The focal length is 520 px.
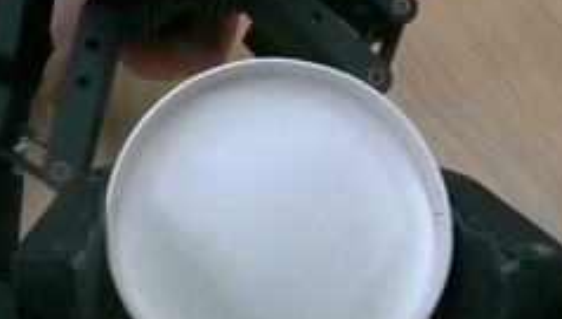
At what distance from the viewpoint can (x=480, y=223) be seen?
0.081 metres

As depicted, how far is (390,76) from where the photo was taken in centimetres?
14.8

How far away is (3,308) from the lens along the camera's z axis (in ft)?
0.203

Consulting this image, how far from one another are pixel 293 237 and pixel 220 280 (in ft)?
0.043

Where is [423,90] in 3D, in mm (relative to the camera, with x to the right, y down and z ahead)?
(72, -35, 274)

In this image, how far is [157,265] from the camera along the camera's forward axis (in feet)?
0.259

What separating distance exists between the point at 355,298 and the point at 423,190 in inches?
0.80

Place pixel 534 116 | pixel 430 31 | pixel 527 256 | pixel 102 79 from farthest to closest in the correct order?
pixel 430 31, pixel 534 116, pixel 102 79, pixel 527 256

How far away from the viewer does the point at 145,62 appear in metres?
0.193

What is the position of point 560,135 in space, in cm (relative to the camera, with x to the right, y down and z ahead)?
(12.3, -1.0, 24.1)

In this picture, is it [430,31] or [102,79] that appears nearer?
[102,79]

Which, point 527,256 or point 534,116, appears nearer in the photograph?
point 527,256

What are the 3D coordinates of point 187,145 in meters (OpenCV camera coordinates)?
(-0.015, -0.002, 0.082)

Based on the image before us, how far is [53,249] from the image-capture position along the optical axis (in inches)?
2.62

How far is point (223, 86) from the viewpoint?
84 millimetres

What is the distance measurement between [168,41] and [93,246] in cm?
13.1

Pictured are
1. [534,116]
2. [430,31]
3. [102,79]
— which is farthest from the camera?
[430,31]

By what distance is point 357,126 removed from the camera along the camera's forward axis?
0.085 m

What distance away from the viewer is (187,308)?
0.255 feet

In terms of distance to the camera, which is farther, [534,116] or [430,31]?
[430,31]

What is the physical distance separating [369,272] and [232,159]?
2.8 centimetres

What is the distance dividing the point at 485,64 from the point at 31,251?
10.10 inches

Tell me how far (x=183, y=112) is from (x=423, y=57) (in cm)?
22.9
